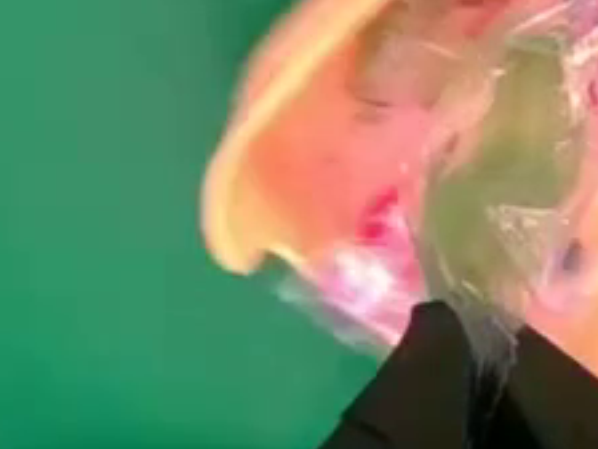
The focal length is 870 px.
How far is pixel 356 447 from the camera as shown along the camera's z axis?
0.226ft

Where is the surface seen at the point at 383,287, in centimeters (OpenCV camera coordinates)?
(2.1, 1.5, 20.6)

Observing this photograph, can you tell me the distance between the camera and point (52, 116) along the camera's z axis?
0.724 feet

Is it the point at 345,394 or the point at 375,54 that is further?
the point at 345,394

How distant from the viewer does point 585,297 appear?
241 millimetres

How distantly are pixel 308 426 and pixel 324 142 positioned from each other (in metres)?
0.115

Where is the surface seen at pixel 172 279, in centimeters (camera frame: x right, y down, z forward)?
(-3.5, 1.5, 25.0)

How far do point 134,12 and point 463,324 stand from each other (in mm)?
141

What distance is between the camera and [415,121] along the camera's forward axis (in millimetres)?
210

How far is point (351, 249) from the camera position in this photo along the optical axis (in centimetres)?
20.5

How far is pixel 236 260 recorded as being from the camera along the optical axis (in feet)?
0.583

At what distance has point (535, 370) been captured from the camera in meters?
0.082

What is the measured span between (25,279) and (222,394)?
0.232 ft

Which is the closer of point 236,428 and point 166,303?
point 166,303

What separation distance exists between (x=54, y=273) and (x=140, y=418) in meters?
0.060

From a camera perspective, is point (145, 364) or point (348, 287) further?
point (145, 364)

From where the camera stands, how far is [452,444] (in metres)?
0.069

